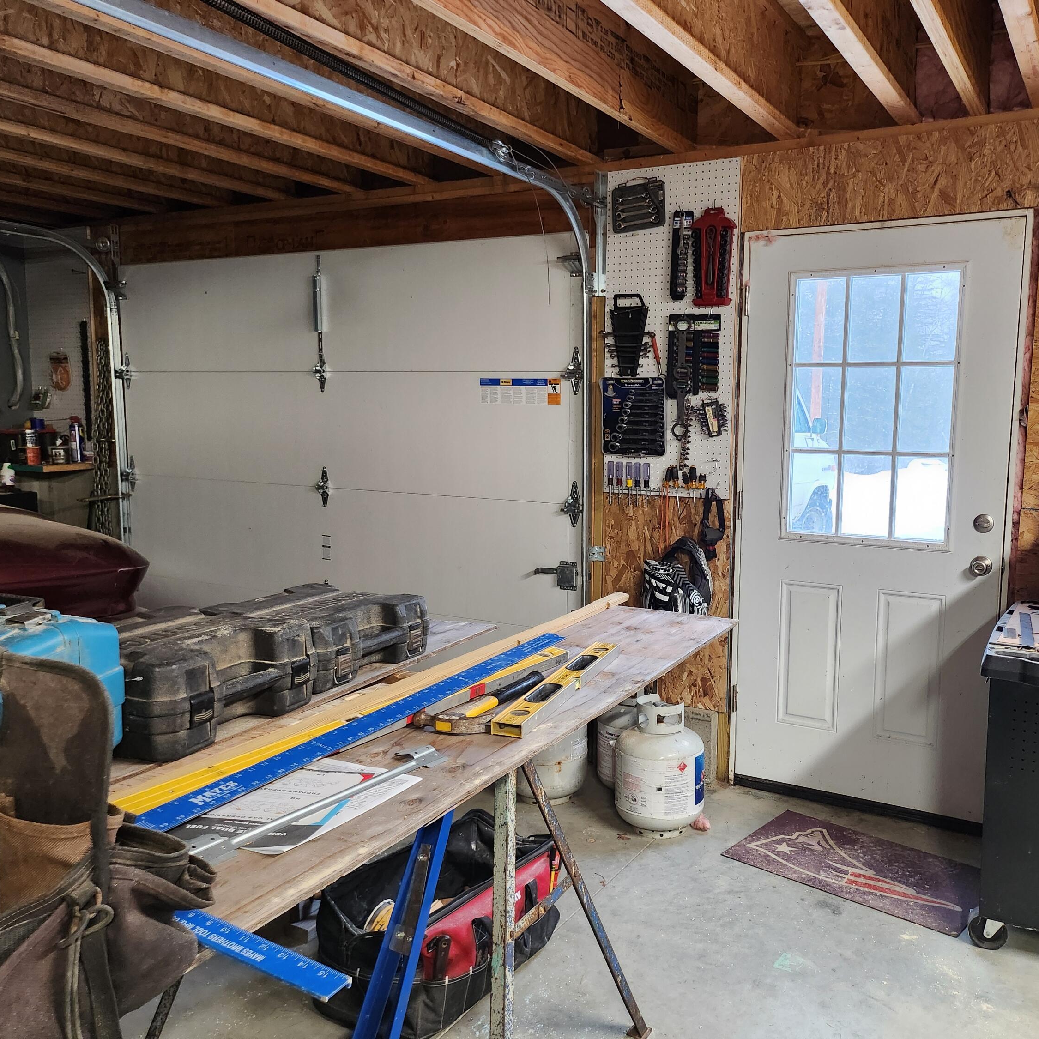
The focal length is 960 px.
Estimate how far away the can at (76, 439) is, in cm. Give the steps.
Edges: (75, 415), (77, 463)
Real span ≈ 25.5 cm
Apparent span = √((77 − 75)² + (463 − 415)²) = 48 px
Distance from the camera = focal length × real span / apparent span = 960 × 25.5 / 48 = 510.0 cm
